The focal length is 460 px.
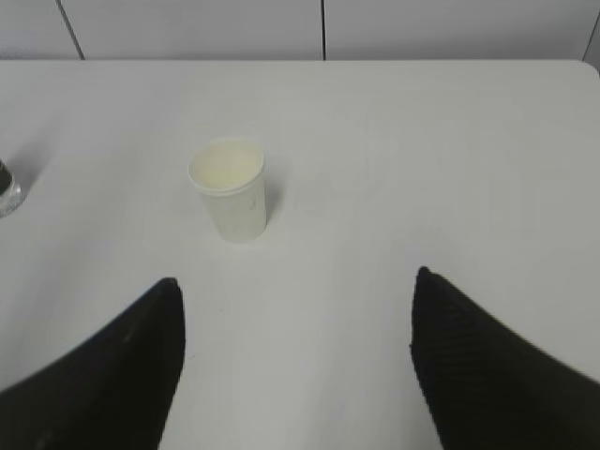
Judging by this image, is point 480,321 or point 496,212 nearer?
point 480,321

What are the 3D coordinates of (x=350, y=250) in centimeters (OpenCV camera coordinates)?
(4.9, 4.3, 46.6)

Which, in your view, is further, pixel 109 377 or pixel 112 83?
pixel 112 83

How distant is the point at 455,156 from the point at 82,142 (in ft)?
1.562

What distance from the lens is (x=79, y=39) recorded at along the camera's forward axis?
2.469 ft

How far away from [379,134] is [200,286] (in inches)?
11.50

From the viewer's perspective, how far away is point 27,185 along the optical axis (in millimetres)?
564

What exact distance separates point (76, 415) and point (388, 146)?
20.88 inches

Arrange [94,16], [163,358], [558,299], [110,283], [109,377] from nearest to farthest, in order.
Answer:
[109,377] → [163,358] → [558,299] → [110,283] → [94,16]

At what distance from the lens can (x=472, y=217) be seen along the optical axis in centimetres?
48.3

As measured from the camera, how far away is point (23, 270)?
1.570ft

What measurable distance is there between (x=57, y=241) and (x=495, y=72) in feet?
1.975

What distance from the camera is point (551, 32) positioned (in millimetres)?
666

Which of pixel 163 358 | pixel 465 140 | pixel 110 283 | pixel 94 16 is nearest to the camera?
pixel 163 358

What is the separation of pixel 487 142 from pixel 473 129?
0.027 m

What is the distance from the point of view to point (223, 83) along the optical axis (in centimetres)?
68.2

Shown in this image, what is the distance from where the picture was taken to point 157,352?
3.92 inches

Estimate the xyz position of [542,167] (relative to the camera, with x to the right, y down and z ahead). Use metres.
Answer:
(0.272, -0.046, 0.524)

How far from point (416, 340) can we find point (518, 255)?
37.5cm

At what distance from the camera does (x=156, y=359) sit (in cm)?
9.9

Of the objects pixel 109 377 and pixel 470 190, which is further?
pixel 470 190

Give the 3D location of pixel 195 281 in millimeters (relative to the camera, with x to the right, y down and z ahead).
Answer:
(-105, 73, 455)

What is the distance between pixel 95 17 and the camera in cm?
72.2
